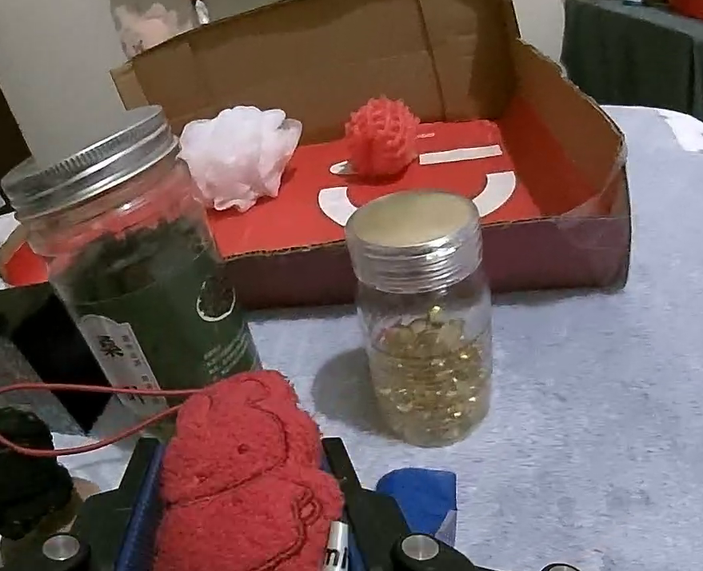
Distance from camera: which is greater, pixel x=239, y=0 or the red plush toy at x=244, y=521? pixel x=239, y=0
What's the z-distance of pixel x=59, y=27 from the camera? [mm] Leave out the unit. 1254
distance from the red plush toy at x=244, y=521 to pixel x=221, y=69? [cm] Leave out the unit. 43.6
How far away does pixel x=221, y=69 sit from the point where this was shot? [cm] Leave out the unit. 42.6
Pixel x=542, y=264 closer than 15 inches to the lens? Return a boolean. True
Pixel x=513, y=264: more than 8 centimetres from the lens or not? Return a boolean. True
